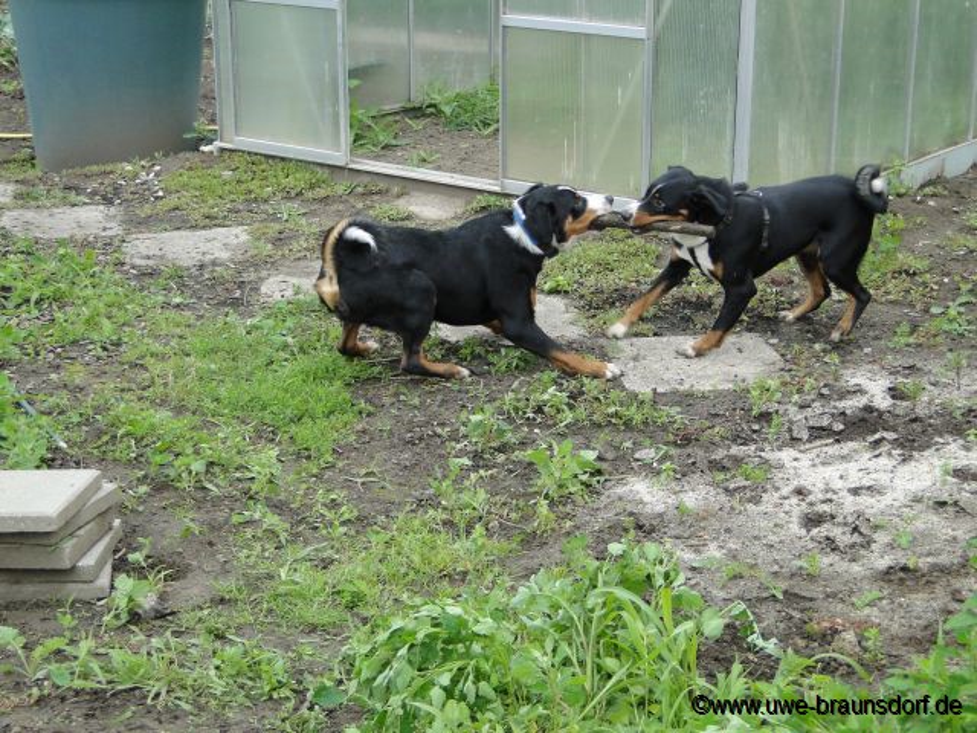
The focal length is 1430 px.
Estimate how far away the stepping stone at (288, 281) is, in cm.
924.2
